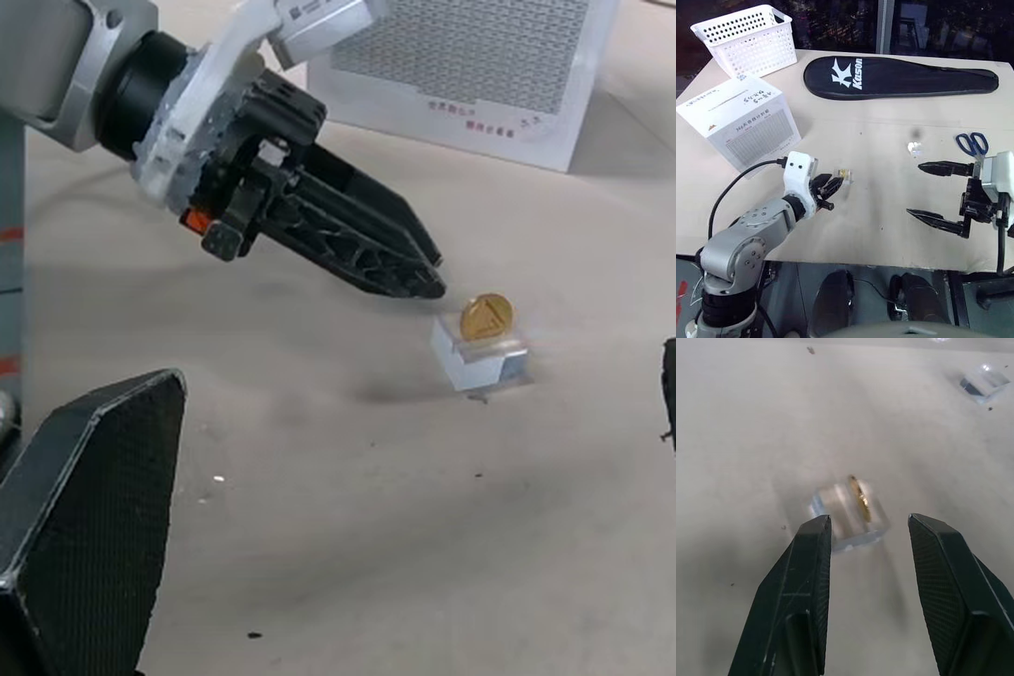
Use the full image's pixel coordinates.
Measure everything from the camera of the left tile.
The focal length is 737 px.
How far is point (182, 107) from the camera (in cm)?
23.8
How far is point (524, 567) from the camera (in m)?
0.247
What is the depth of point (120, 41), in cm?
24.3
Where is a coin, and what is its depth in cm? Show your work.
Pixel: (491, 314)
Edge pixels: (481, 294), (489, 338)
Apparent size = √((489 − 481)² + (338 − 294)²) = 45 px
True size ≈ 1.8 cm
Distance from the camera = focal length × true size ÷ apparent size = 737 × 1.8 ÷ 45 = 29.5 cm
